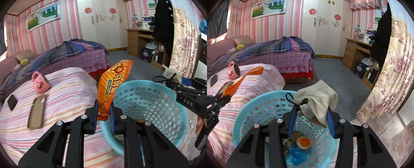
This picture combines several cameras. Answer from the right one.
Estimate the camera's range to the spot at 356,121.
0.656 m
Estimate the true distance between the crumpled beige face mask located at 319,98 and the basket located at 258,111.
0.211 m
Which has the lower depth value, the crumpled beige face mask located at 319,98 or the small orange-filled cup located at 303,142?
the crumpled beige face mask
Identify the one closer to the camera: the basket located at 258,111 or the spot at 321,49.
the basket located at 258,111
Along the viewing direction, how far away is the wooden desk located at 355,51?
1.445 m
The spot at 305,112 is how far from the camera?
0.109 m
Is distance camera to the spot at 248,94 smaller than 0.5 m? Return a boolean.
true
